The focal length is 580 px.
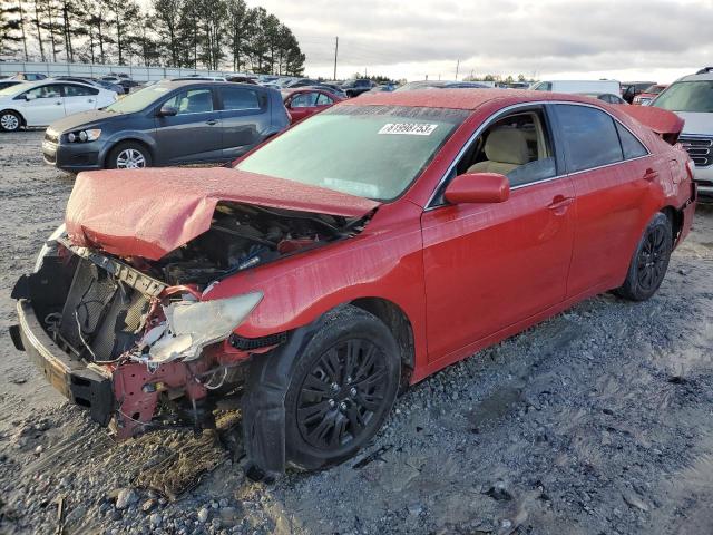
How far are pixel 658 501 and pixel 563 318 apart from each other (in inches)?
80.6

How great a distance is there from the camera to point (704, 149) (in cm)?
816

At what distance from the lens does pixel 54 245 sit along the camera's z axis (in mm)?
3162

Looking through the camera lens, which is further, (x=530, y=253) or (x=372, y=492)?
(x=530, y=253)

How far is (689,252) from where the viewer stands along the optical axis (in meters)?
6.42

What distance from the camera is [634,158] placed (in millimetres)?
4309

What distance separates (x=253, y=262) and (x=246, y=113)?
28.1 feet

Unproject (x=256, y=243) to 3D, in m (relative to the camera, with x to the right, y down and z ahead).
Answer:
(-0.46, -0.11, 2.65)

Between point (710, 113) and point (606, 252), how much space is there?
6388 mm

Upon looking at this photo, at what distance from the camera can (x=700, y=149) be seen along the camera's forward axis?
26.9 feet

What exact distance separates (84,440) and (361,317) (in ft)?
5.09

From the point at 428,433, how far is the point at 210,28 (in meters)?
72.0

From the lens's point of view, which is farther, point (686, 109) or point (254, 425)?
point (686, 109)

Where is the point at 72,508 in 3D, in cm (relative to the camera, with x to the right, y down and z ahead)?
(-121, 103, 246)

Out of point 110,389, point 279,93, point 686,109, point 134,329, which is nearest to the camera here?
point 110,389

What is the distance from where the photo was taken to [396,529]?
2.40 m

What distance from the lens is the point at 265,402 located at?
236 cm

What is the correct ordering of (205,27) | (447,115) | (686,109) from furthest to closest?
(205,27) > (686,109) > (447,115)

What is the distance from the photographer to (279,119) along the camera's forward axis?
1086cm

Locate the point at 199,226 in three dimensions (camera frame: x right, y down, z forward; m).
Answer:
(-0.59, -0.15, 2.16)

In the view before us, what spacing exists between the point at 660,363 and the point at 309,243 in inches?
105

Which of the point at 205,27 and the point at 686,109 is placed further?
the point at 205,27

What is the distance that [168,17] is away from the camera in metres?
63.8
